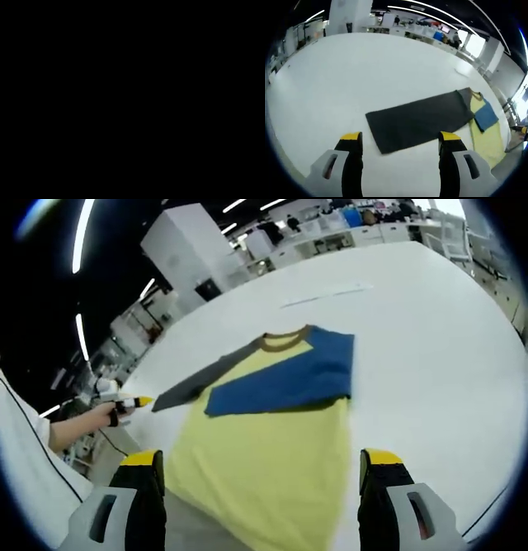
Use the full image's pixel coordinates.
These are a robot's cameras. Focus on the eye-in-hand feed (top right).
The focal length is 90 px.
<question>What's the camera depth reading for the long dark grey strip seen at (419, 120), in millimetres?</question>
<answer>180</answer>
<question>What's the camera depth reading for pixel (390, 145), in millimetres?</question>
<answer>134</answer>
<question>Give me the depth of pixel (366, 38). Give it in millimetres.</question>
<answer>553</answer>
